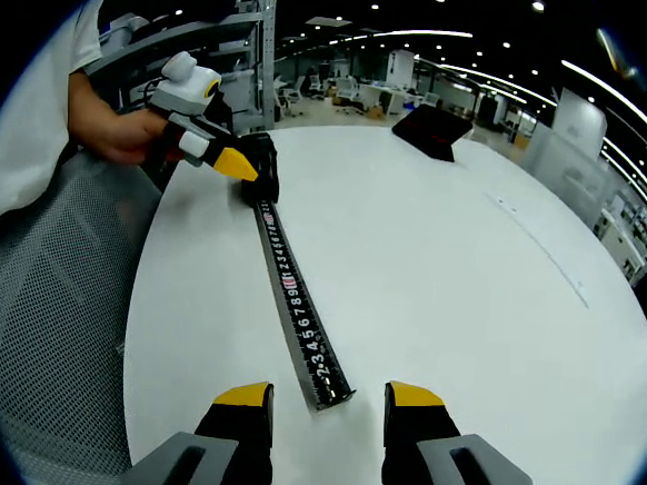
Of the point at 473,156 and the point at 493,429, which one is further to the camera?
the point at 473,156

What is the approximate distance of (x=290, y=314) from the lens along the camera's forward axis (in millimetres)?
171

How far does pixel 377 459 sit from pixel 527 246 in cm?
37.7

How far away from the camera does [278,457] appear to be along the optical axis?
0.101 metres

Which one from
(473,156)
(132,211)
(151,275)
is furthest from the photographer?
(473,156)

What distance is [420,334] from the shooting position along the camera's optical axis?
0.174 m

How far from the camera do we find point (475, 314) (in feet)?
0.620

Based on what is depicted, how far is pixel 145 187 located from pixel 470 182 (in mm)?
619

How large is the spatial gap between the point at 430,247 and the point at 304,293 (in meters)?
0.159

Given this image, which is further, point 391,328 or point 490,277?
point 490,277

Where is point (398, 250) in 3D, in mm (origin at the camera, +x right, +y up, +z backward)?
(81, -8, -245)

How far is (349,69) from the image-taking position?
15.203 feet

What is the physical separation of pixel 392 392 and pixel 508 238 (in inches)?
13.25

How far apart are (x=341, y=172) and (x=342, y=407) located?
328mm

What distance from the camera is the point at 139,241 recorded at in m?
0.266

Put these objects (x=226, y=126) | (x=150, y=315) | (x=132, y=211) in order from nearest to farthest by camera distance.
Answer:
1. (x=150, y=315)
2. (x=132, y=211)
3. (x=226, y=126)

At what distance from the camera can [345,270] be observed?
0.220 meters

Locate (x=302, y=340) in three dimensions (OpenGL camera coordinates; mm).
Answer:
(-15, -69, -154)

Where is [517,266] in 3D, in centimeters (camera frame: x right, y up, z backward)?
(26.8, -2.5, -24.3)

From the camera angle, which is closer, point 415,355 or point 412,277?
point 415,355

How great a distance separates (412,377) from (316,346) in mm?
79

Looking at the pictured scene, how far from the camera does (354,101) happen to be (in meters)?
4.020

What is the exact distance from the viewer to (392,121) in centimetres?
355.0
